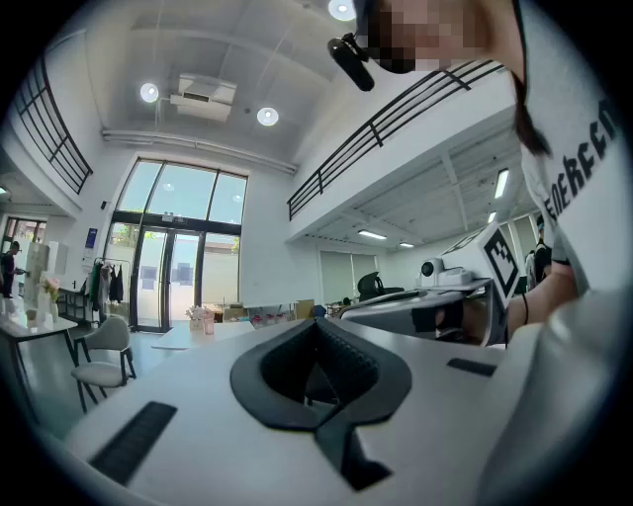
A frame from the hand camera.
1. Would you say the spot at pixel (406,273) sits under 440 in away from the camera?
Yep.
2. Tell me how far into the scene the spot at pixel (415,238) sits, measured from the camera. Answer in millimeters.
4899 mm.
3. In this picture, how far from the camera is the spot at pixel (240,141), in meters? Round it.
3.53 m.
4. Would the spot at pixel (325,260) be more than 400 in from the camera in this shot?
Nope.
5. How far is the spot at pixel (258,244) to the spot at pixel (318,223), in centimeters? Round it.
163 cm.
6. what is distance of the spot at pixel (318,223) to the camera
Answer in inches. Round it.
125 in.
